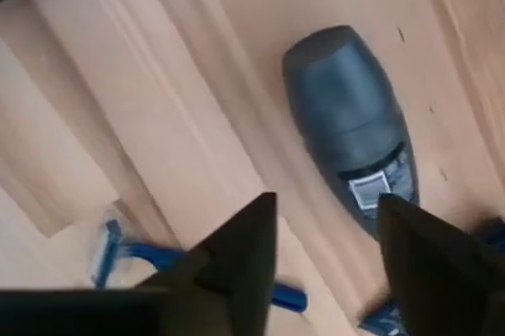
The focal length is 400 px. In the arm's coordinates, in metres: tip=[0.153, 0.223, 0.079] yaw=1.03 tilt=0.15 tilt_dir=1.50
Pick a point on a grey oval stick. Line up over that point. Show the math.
Grey oval stick: pixel (351, 129)
Going straight down, the gripper lands at: (288, 131)
Offset right in the image: about 0.020 m
Offset up in the image: about 0.011 m
Image right, in the arm's axes = (cos(yaw), sin(yaw)) = (cos(1.03), sin(1.03)) = (0.515, 0.857)
Image up, in the arm's axes = (-sin(yaw), cos(yaw)) = (-0.857, 0.515)
Move = offset right * image right + offset up * image up = 0.020 * (0.515, 0.857) + 0.011 * (-0.857, 0.515) = (0.001, 0.023) m
Goal = tip + move = (0.153, 0.223) + (0.001, 0.023) = (0.154, 0.246) m
Length of the move = sqrt(0.001^2 + 0.023^2) = 0.023 m
Lined up before moving (within 0.02 m)? 0.023 >= 0.02, so no
